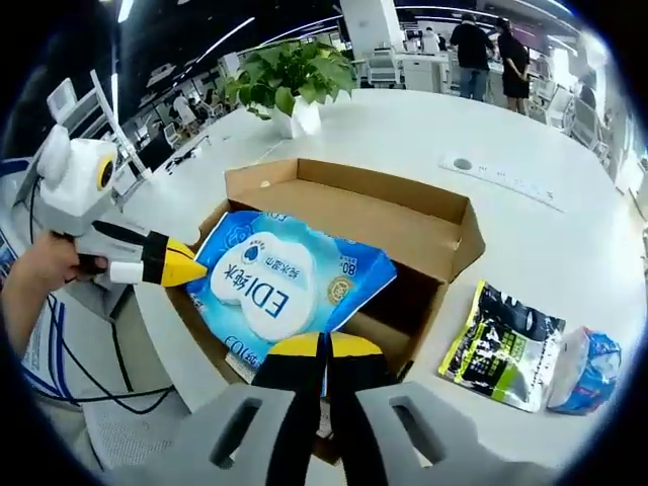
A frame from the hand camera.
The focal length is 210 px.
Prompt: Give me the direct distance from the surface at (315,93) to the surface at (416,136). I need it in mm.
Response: 272 mm

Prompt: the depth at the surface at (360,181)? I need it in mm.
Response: The camera is 317 mm from the surface at (360,181).

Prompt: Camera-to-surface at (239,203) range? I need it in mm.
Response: It's about 269 mm away.

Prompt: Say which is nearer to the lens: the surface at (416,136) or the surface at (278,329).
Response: Pretty sure it's the surface at (278,329).

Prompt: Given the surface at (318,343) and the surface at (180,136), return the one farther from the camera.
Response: The surface at (180,136) is further.

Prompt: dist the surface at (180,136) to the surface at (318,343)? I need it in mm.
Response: Estimated: 5958 mm.

